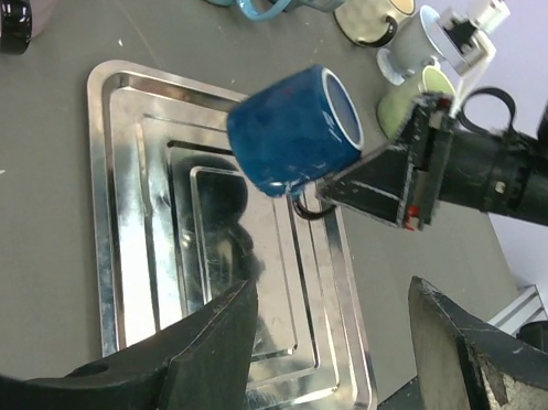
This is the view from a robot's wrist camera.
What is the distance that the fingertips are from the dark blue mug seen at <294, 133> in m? 0.195 meters
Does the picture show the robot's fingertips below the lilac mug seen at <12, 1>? Yes
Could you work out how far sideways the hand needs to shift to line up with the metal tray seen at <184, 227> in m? Left: 0.125 meters
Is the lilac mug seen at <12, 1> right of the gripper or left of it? Left
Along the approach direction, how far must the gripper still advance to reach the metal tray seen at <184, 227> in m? 0.157 meters
